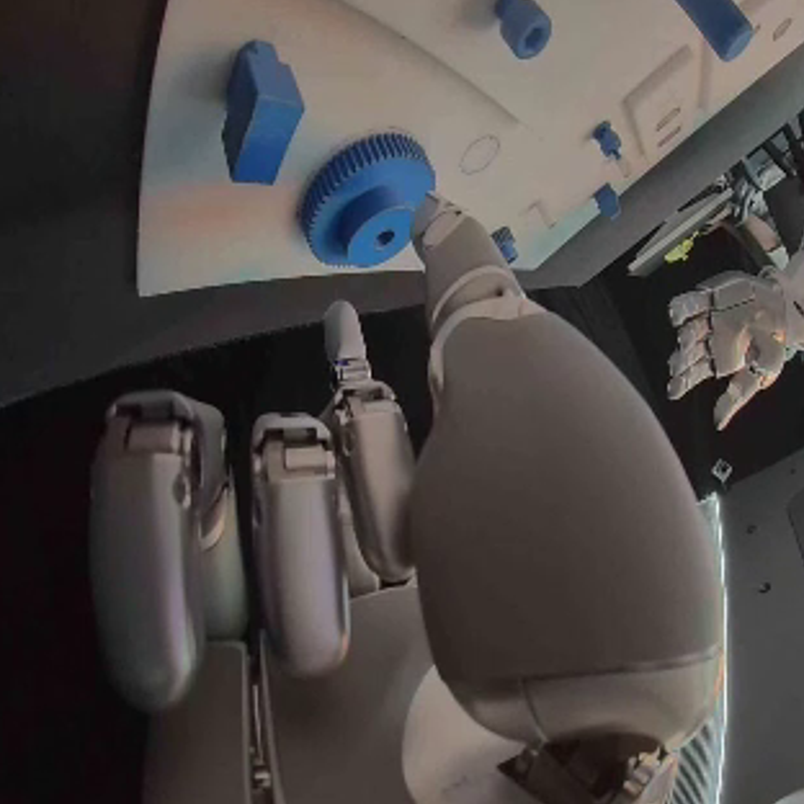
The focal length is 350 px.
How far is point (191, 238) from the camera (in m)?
0.112
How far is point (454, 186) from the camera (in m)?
0.182
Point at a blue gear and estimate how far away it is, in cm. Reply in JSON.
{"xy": [362, 207], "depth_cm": 13.0}
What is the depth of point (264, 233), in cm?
13.5
